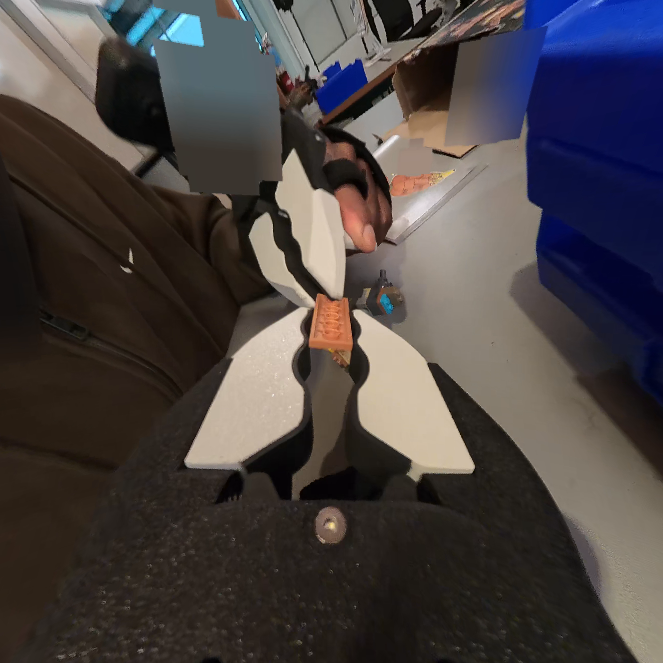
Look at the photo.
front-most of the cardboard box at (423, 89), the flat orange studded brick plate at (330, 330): The flat orange studded brick plate.
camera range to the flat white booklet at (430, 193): 30.2cm.
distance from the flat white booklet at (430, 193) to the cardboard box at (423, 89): 32.4cm.
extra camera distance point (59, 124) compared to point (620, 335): 14.7cm.
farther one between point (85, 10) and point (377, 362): Point (85, 10).
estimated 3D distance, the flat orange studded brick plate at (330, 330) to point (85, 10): 478.3cm.
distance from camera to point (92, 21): 278.8cm.
